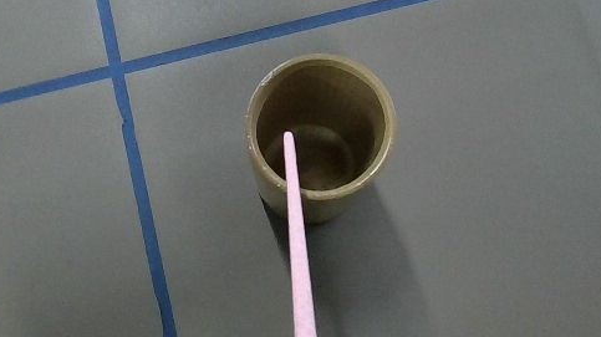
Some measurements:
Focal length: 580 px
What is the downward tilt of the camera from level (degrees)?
80°
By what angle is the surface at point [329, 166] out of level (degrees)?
7°
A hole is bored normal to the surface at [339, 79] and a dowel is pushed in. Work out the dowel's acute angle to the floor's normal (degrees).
88°
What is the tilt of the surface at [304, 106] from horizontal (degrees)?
88°
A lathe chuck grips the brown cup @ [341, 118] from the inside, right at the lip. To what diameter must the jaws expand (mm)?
75 millimeters
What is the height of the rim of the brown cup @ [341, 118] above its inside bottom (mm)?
123 millimeters
